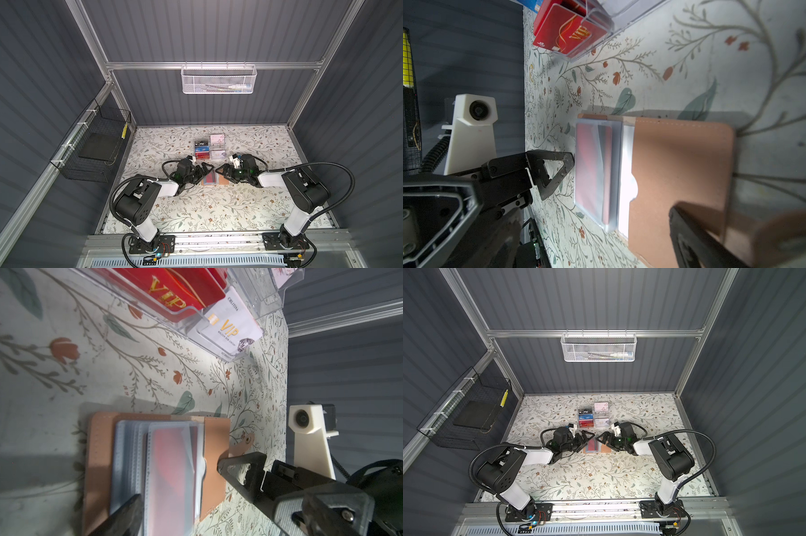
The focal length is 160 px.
> Measure how far the red credit card at 171,464 is from the gripper's fingertips. Roughly is fine.
2 in
